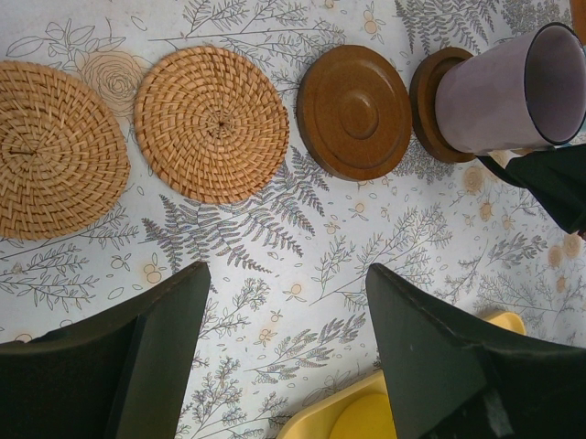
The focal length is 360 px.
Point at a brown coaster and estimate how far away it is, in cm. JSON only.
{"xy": [352, 98], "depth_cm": 29.0}
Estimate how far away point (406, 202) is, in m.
0.328
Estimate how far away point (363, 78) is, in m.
0.293
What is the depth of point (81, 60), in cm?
21.2
